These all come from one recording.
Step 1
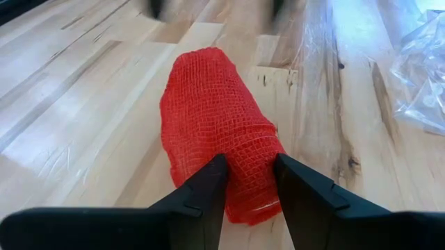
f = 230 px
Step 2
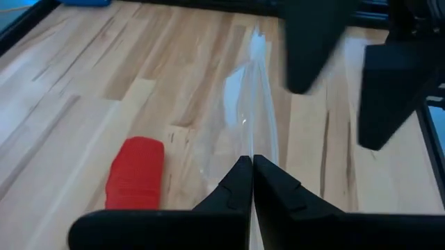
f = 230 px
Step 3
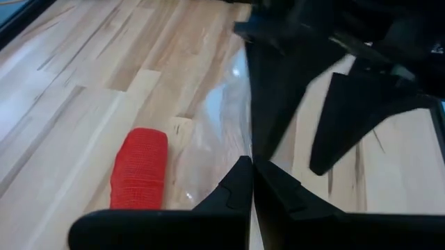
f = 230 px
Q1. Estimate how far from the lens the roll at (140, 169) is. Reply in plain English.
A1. The estimated depth of the roll at (140, 169) from the camera is 25.3 cm.

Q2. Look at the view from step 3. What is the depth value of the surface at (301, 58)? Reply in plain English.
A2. The depth of the surface at (301, 58) is 11.2 cm.

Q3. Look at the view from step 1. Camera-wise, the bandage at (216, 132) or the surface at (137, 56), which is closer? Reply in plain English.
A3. When the bandage at (216, 132) and the surface at (137, 56) are compared by distance to the camera, the closer is the bandage at (216, 132).

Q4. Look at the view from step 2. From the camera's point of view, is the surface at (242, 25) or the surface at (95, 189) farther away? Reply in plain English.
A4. Of the surface at (95, 189) and the surface at (242, 25), the one with the larger depth is the surface at (242, 25).

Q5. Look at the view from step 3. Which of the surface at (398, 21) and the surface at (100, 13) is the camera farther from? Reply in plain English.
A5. For the surface at (398, 21) versus the surface at (100, 13), the deeper object is the surface at (100, 13).

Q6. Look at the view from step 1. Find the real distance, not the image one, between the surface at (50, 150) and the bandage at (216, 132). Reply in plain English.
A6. The surface at (50, 150) and the bandage at (216, 132) sit about 14.8 cm from each other.

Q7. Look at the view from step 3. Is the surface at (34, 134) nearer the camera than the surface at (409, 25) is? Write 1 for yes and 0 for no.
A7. 0

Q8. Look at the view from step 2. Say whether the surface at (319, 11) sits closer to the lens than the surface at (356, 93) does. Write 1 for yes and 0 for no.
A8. 1

